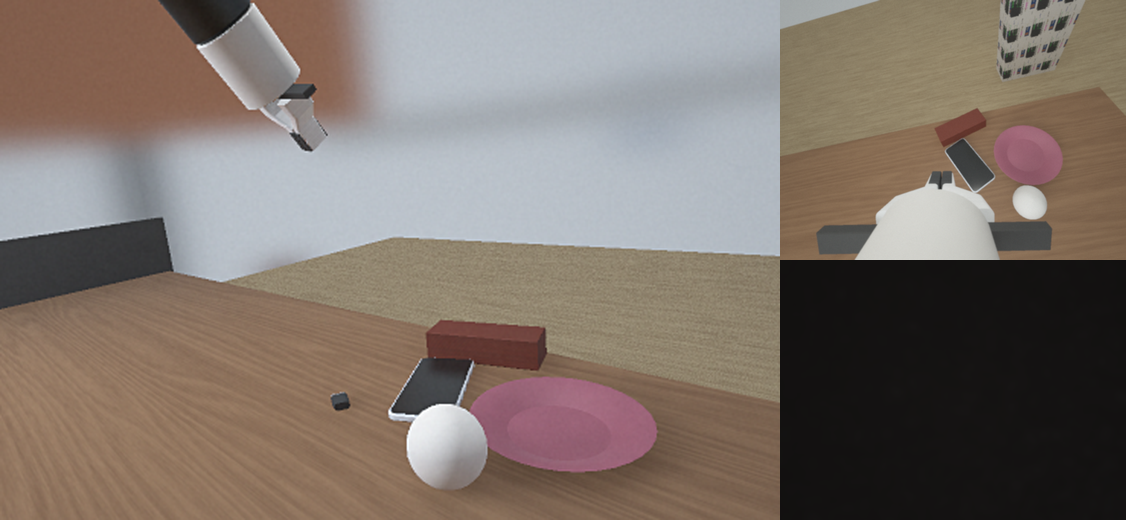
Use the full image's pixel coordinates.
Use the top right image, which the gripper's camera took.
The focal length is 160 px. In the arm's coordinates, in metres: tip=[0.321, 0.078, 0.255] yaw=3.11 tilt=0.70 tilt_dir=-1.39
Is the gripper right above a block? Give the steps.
Block: pixel (960, 127)
Spot straight below the gripper: (970, 210)
Error right in the picture ~ -0.011 m
Error up in the picture ~ 0.215 m
Picture right, in the arm's axes = (cos(yaw), sin(yaw)) = (cos(3.11), sin(3.11)) = (-1.000, 0.032)
Picture up, in the arm's axes = (-sin(yaw), cos(yaw)) = (-0.032, -1.000)
Move = error right * picture right + error up * picture up = -0.011 * (-1.000, 0.032) + 0.215 * (-0.032, -1.000) = (0.004, -0.215) m
Goal = tip + move = (0.321, 0.078) + (0.004, -0.215) = (0.325, -0.137) m
Length of the move = sqrt(0.004**2 + (-0.215)**2) = 0.215 m
Lined up (within 0.02 m)? 0.215 >= 0.02, so no
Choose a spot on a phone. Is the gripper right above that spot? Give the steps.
Phone: pixel (970, 165)
Spot straight below the gripper: (970, 210)
Error right in the picture ~ 0.007 m
Error up in the picture ~ 0.109 m
Picture right, in the arm's axes = (cos(yaw), sin(yaw)) = (cos(3.11), sin(3.11)) = (-1.000, 0.032)
Picture up, in the arm's axes = (-sin(yaw), cos(yaw)) = (-0.032, -1.000)
Move = error right * picture right + error up * picture up = 0.007 * (-1.000, 0.032) + 0.109 * (-0.032, -1.000) = (-0.010, -0.109) m
Goal = tip + move = (0.321, 0.078) + (-0.010, -0.109) = (0.311, -0.031) m
Length of the move = sqrt((-0.010)**2 + (-0.109)**2) = 0.109 m
Lined up (within 0.02 m)? 0.109 >= 0.02, so no
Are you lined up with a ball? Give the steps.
Ball: pixel (1030, 202)
Spot straight below the gripper: (970, 210)
Error right in the picture ~ 0.124 m
Error up in the picture ~ 0.007 m
Picture right, in the arm's axes = (cos(yaw), sin(yaw)) = (cos(3.11), sin(3.11)) = (-1.000, 0.032)
Picture up, in the arm's axes = (-sin(yaw), cos(yaw)) = (-0.032, -1.000)
Move = error right * picture right + error up * picture up = 0.124 * (-1.000, 0.032) + 0.007 * (-0.032, -1.000) = (-0.124, -0.003) m
Goal = tip + move = (0.321, 0.078) + (-0.124, -0.003) = (0.197, 0.075) m
Length of the move = sqrt((-0.124)**2 + (-0.003)**2) = 0.124 m
Lined up (within 0.02 m)? 0.124 >= 0.02, so no
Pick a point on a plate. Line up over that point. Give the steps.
Plate: pixel (1028, 155)
Spot straight below the gripper: (970, 210)
Error right in the picture ~ 0.164 m
Error up in the picture ~ 0.127 m
Picture right, in the arm's axes = (cos(yaw), sin(yaw)) = (cos(3.11), sin(3.11)) = (-1.000, 0.032)
Picture up, in the arm's axes = (-sin(yaw), cos(yaw)) = (-0.032, -1.000)
Move = error right * picture right + error up * picture up = 0.164 * (-1.000, 0.032) + 0.127 * (-0.032, -1.000) = (-0.168, -0.122) m
Goal = tip + move = (0.321, 0.078) + (-0.168, -0.122) = (0.153, -0.044) m
Length of the move = sqrt((-0.168)**2 + (-0.122)**2) = 0.208 m
Already lined up (within 0.02 m)? 0.208 >= 0.02, so no
